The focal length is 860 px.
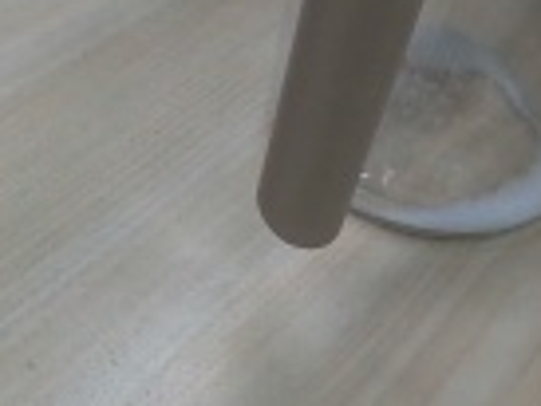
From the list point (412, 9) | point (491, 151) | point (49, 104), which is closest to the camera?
point (412, 9)

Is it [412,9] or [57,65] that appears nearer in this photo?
[412,9]

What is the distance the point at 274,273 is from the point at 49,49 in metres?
0.092

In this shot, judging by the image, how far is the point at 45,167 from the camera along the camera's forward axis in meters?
0.198

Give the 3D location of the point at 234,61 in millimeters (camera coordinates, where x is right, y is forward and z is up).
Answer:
(-10, 236, 39)

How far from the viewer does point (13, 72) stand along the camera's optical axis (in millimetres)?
219

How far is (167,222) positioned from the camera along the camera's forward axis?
0.192m

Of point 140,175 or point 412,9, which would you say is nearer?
point 412,9

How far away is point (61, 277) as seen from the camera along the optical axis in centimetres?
17.8

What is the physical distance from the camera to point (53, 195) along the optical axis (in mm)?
192

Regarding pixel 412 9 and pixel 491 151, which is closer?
pixel 412 9

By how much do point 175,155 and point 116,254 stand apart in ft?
0.111

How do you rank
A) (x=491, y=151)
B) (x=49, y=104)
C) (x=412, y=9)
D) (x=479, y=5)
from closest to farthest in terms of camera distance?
(x=412, y=9) < (x=479, y=5) < (x=491, y=151) < (x=49, y=104)

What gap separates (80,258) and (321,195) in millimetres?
59

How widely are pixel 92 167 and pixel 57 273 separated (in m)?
0.032

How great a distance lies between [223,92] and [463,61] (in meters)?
0.077

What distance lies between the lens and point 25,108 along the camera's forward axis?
21.0cm

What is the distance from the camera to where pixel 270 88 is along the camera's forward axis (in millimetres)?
225

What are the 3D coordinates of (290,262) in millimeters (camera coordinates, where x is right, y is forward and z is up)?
(4, 190, -13)

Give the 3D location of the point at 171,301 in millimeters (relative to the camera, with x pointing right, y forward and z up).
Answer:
(-21, 178, -21)

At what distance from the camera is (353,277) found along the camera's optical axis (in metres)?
0.190

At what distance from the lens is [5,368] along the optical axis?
16.1 centimetres

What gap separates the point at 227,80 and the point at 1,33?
0.205 ft
